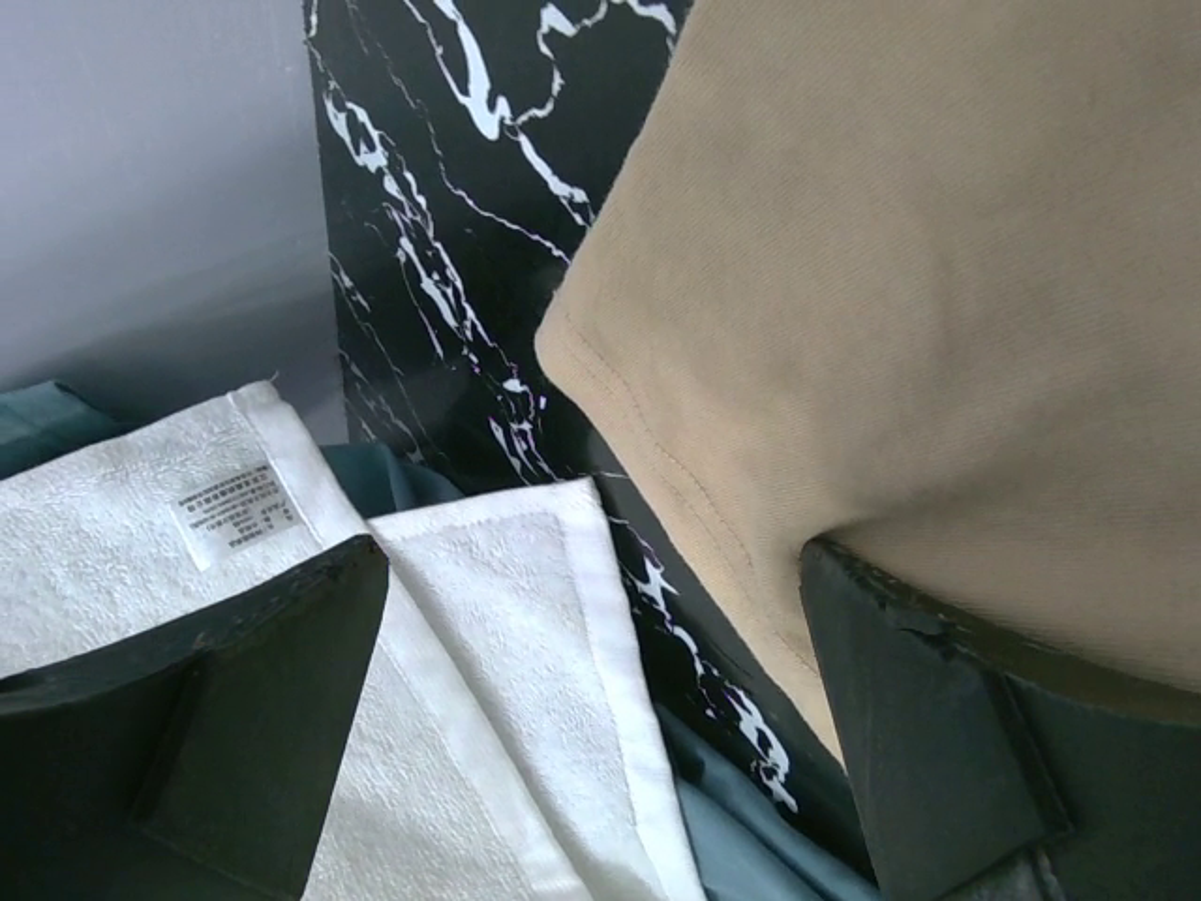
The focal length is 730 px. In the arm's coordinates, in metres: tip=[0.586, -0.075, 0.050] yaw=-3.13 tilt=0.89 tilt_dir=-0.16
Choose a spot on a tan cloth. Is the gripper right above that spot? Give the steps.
Tan cloth: at (877, 301)
Where the gripper would land: (691, 493)
Error right in the picture ≈ 0.029 m
Error up in the picture ≈ 0.060 m
Picture right, in the arm's axes = (cos(yaw), sin(yaw)) = (cos(-3.13), sin(-3.13)) = (-1.000, -0.012)
Picture up, in the arm's axes = (-sin(yaw), cos(yaw)) = (0.012, -1.000)
Move = error right × picture right + error up × picture up = 0.029 × (-1.000, -0.012) + 0.060 × (0.012, -1.000) = (-0.028, -0.060) m
Target = tip + move = (0.586, -0.075) + (-0.028, -0.060) = (0.558, -0.135) m
Length of the move = √((-0.028)² + (-0.060)²) = 0.066 m
Lined up (within 0.02 m)? 0.066 ≥ 0.02, so no
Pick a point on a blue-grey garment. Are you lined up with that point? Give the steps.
Blue-grey garment: at (753, 858)
Where the gripper would land: (691, 493)
Error right in the picture ≈ 0.046 m
Error up in the picture ≈ -0.107 m
Picture right, in the arm's axes = (cos(yaw), sin(yaw)) = (cos(-3.13), sin(-3.13)) = (-1.000, -0.012)
Picture up, in the arm's axes = (-sin(yaw), cos(yaw)) = (0.012, -1.000)
Move = error right × picture right + error up × picture up = 0.046 × (-1.000, -0.012) + (-0.107) × (0.012, -1.000) = (-0.047, 0.106) m
Target = tip + move = (0.586, -0.075) + (-0.047, 0.106) = (0.539, 0.031) m
Length of the move = √((-0.047)² + 0.106²) = 0.116 m
Lined up (within 0.02 m)? 0.116 ≥ 0.02, so no
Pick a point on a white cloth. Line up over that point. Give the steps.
White cloth: at (511, 573)
Where the gripper would land: (691, 493)
Error right in the picture ≈ -0.058 m
Error up in the picture ≈ -0.072 m
Picture right, in the arm's axes = (cos(yaw), sin(yaw)) = (cos(-3.13), sin(-3.13)) = (-1.000, -0.012)
Picture up, in the arm's axes = (-sin(yaw), cos(yaw)) = (0.012, -1.000)
Move = error right × picture right + error up × picture up = -0.058 × (-1.000, -0.012) + (-0.072) × (0.012, -1.000) = (0.057, 0.073) m
Target = tip + move = (0.586, -0.075) + (0.057, 0.073) = (0.643, -0.002) m
Length of the move = √(0.057² + 0.073²) = 0.093 m
Already lined up (within 0.02 m)? 0.093 ≥ 0.02, so no
